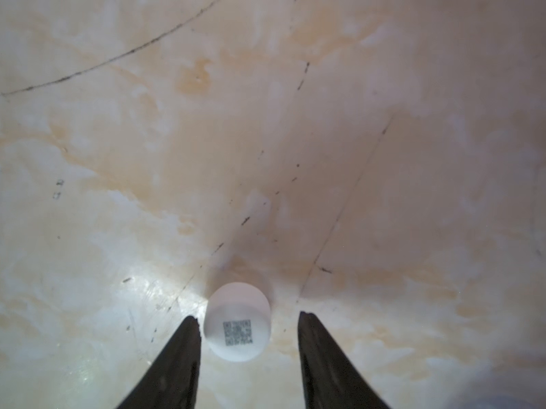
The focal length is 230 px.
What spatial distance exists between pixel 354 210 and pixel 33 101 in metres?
0.136

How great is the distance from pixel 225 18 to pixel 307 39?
0.101 ft

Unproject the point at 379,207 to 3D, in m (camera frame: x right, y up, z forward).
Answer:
(0.044, -0.001, 0.102)

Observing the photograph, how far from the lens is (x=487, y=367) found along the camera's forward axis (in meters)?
0.126

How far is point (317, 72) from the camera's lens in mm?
88

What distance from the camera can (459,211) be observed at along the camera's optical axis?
0.106 meters

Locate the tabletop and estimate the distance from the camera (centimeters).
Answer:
(71,141), 8.4 centimeters

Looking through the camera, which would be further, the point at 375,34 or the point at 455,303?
the point at 455,303

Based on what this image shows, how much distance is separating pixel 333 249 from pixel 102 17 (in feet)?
0.407

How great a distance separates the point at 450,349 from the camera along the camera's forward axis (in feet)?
0.399

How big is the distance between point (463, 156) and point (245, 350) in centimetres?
11.7

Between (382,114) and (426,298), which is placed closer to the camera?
(382,114)

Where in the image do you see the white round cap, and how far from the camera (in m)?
[236,326], 0.097 m

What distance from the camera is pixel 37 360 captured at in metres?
0.103

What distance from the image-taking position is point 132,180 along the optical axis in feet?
0.293

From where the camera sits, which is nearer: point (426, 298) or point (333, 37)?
point (333, 37)

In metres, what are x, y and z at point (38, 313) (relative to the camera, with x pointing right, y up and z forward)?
(-0.111, -0.048, 0.098)

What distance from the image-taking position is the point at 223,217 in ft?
0.317

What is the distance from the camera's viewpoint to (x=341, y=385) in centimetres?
6.5
